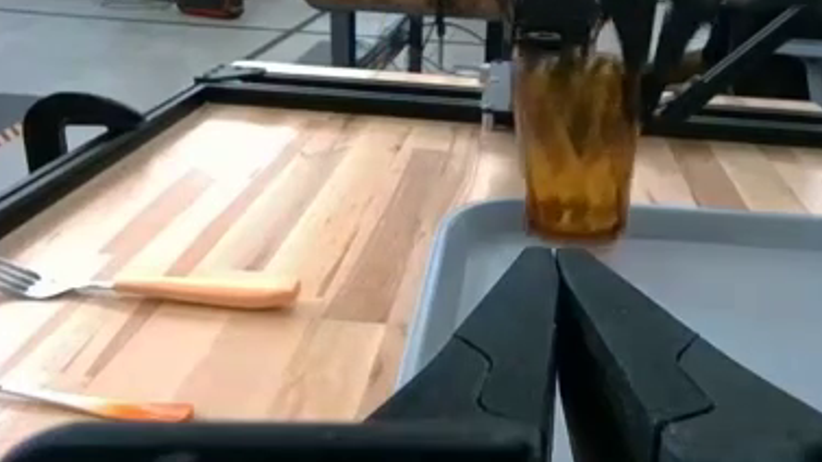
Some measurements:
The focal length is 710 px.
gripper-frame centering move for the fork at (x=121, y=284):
left: 0.240 m, down: 0.164 m
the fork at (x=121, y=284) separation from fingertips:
0.404 m
